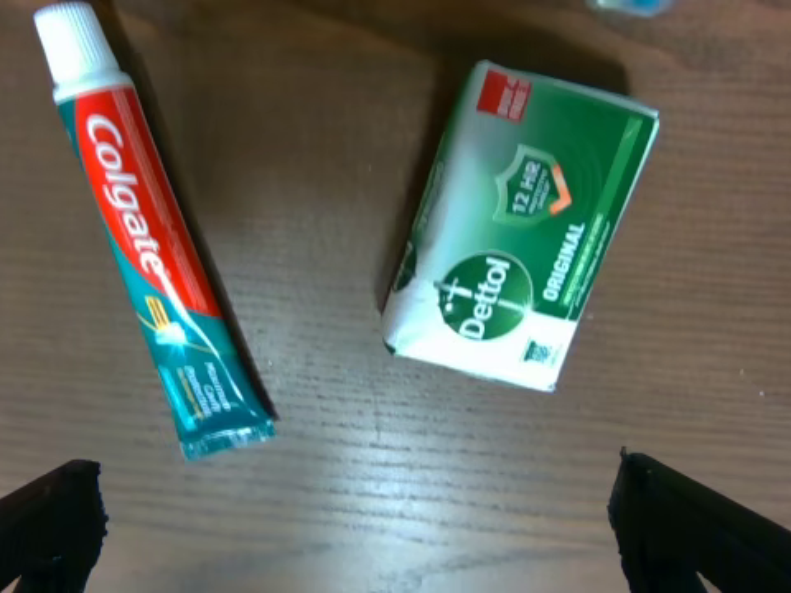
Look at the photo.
Determine the left-right offset of the toothpaste at [152, 247] from the fingertips.
Options: 5.7 centimetres to the left | 5.7 centimetres to the right
5.7 centimetres to the left
From the hand camera, give the toothpaste at [152, 247]'s vertical offset from the gripper centerline.
1.6 centimetres up.
Does the TCP fall short of the toothpaste at [152, 247] after 5.2 centimetres along its heading?
Options: No | Yes
Yes
